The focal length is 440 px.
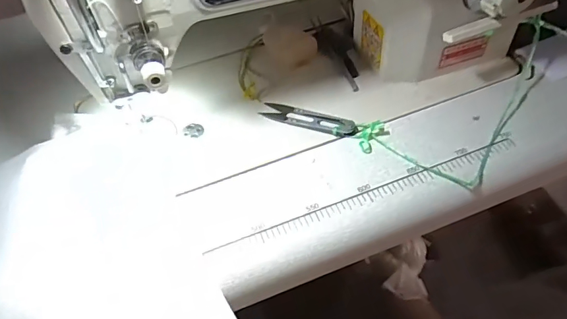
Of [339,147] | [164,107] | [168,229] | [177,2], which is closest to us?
[177,2]

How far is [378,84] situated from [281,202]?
182mm

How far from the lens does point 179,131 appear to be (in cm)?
44.7

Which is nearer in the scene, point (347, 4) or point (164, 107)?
point (164, 107)

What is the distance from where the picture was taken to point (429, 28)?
16.39 inches

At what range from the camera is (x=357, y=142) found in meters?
0.42

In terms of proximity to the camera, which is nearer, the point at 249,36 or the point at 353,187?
the point at 353,187

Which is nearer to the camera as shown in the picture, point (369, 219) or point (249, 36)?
point (369, 219)

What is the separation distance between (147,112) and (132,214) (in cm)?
13.6

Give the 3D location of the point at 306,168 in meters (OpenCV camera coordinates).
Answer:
(0.022, 0.008, 0.408)

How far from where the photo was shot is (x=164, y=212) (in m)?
0.37

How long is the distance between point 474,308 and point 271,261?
0.59m

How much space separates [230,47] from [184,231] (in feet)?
0.83

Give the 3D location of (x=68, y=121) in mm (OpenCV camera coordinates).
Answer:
(-191, -34, 390)

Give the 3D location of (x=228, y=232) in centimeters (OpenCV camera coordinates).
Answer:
(-4.6, 6.1, 36.5)

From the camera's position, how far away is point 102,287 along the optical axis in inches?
12.15

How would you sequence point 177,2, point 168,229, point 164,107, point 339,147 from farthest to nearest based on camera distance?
point 164,107, point 339,147, point 168,229, point 177,2

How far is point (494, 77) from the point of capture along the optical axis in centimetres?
46.5

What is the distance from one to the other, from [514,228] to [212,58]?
0.88 m

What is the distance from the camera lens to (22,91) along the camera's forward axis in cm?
50.5

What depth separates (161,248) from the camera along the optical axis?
34.6 centimetres

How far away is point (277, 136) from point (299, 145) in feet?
0.08

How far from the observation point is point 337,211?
1.234 ft
